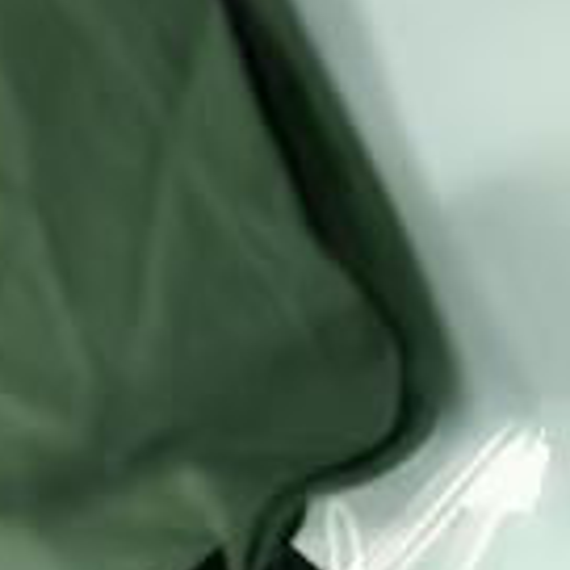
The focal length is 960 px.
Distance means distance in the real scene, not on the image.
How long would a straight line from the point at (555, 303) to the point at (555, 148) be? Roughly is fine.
It comes to 1 inch.
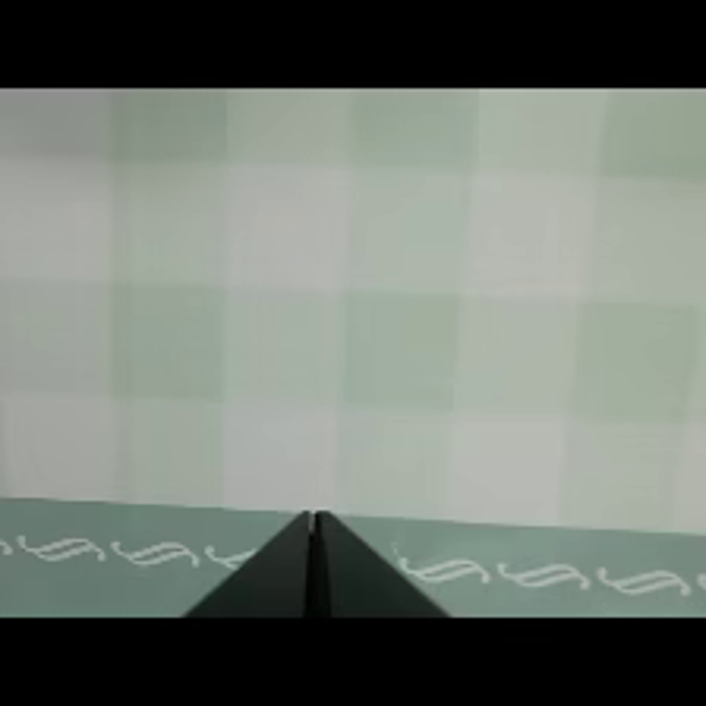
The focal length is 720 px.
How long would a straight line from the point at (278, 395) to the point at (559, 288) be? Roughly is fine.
It comes to 4 inches.
